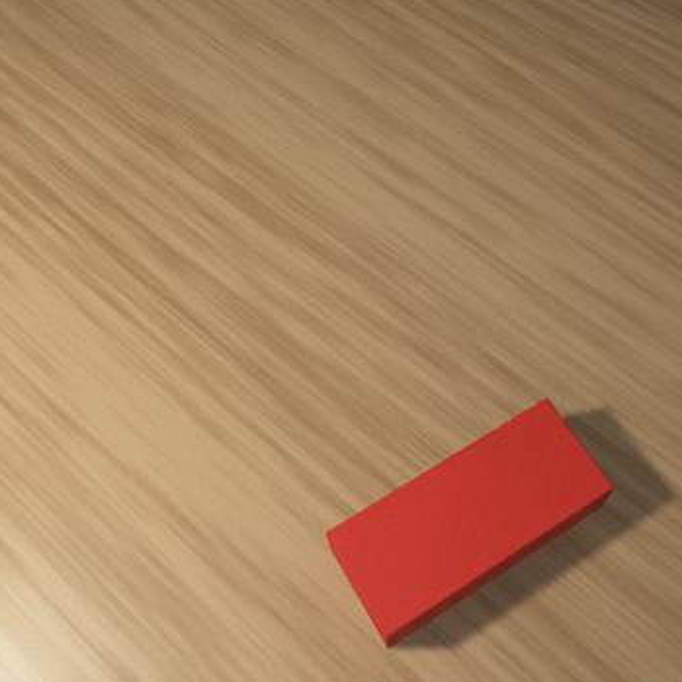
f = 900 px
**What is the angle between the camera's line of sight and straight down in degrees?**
around 26°

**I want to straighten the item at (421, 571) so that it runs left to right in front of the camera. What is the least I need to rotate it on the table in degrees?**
around 30°

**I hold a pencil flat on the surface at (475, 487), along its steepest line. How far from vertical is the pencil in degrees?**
around 90°

